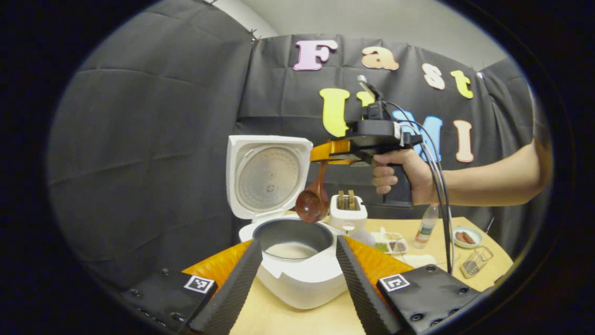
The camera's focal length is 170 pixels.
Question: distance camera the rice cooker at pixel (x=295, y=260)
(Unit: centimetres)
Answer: around 32.1 centimetres

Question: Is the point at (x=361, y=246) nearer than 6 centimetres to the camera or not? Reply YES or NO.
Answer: NO

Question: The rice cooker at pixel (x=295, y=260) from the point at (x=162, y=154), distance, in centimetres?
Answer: around 70.5 centimetres

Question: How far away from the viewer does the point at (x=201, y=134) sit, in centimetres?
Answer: around 75.7 centimetres

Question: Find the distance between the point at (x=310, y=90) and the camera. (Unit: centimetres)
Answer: around 94.2 centimetres

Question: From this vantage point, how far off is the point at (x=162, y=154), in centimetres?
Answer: around 57.0 centimetres

